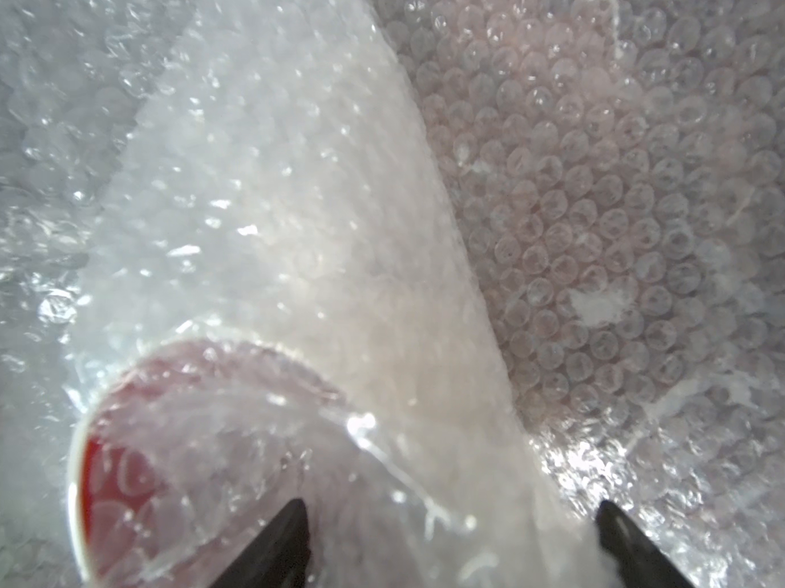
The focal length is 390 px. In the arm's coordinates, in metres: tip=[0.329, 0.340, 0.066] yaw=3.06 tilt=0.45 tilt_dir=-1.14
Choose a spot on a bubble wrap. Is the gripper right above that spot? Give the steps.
Bubble wrap: pixel (720, 148)
Spot straight below the gripper: (482, 427)
Error right in the image ≈ 0.076 m
Error up in the image ≈ 0.092 m
Image right, in the arm's axes = (cos(yaw), sin(yaw)) = (cos(3.06), sin(3.06)) = (-0.997, 0.082)
Image up, in the arm's axes = (-sin(yaw), cos(yaw)) = (-0.082, -0.997)
Move = error right × image right + error up × image up = 0.076 × (-0.997, 0.082) + 0.092 × (-0.082, -0.997) = (-0.083, -0.085) m
New position = tip + move = (0.329, 0.340) + (-0.083, -0.085) = (0.246, 0.255) m
Distance to move = √((-0.083)² + (-0.085)²) = 0.119 m
Lined up (within 0.02 m)? 0.119 ≥ 0.02, so no
